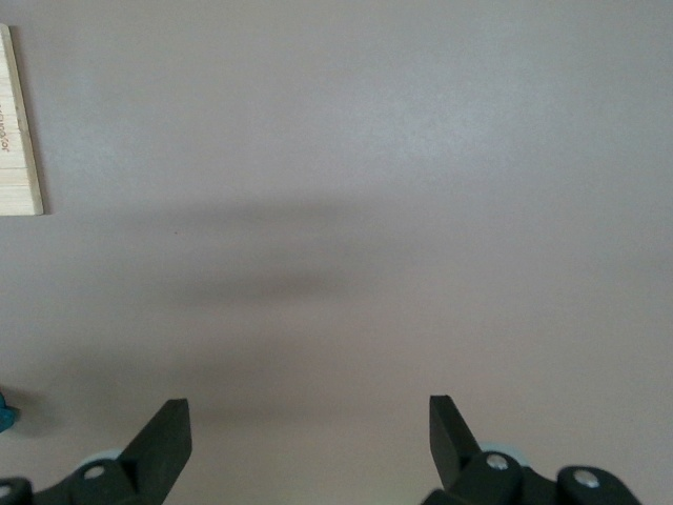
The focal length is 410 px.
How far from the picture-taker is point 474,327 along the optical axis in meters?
0.56

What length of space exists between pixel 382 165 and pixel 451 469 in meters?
0.43

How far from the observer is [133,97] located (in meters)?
0.52

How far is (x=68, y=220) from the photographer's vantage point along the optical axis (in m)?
0.56

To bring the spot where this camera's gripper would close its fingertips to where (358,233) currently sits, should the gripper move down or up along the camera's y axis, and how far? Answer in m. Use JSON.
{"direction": "up", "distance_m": 0.088}

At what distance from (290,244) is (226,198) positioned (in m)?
0.10

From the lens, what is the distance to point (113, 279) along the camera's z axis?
57.7 centimetres

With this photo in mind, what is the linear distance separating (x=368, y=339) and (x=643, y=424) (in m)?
0.41

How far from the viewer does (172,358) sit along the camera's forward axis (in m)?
0.60

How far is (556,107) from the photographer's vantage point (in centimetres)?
48.8

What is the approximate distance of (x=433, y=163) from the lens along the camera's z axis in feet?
1.68

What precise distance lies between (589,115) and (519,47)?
118mm

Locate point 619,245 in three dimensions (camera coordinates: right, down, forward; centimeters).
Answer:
(36.3, -1.1, 52.1)

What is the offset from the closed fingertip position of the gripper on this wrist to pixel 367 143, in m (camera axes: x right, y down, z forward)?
(0.046, -0.199, 0.348)

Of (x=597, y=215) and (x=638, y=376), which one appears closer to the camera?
(x=597, y=215)

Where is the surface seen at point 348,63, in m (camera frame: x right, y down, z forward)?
(0.011, -0.231, 0.491)

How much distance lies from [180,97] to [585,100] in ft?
1.63

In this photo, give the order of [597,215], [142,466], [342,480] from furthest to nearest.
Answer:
[342,480] > [597,215] > [142,466]

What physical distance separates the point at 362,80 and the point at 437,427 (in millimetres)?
449

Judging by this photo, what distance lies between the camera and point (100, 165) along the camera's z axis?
0.54 m

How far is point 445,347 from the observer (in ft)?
1.87

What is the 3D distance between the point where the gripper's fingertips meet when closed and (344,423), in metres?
0.48

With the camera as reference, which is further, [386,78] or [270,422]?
[270,422]

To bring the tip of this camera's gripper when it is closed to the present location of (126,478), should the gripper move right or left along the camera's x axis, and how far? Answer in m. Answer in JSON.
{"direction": "left", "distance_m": 0.045}

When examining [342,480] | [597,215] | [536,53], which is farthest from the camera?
[342,480]

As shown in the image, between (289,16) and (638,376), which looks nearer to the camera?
(289,16)

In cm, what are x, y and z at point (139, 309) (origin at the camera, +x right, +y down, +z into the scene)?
(-28.9, 8.0, 58.6)
